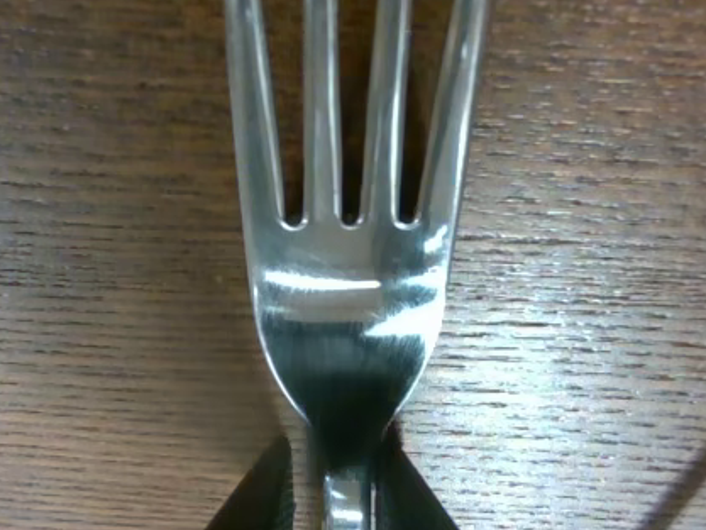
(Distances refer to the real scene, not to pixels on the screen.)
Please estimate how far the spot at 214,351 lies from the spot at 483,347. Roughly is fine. 4 centimeters
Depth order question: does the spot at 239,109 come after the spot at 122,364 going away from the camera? nope
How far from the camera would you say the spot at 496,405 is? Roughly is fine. 9 centimeters
